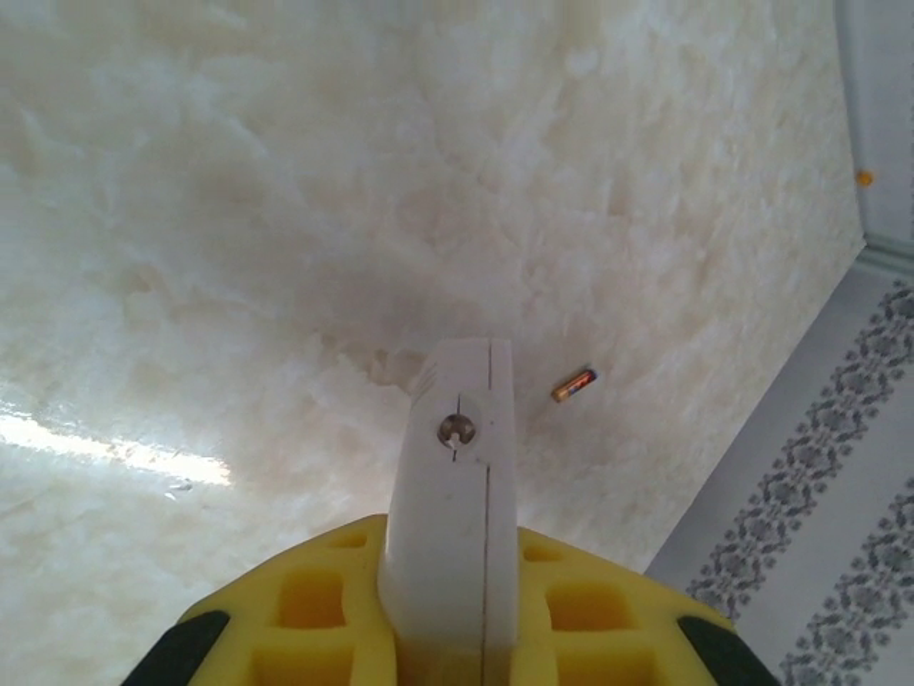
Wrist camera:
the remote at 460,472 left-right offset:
right by 0.1 cm
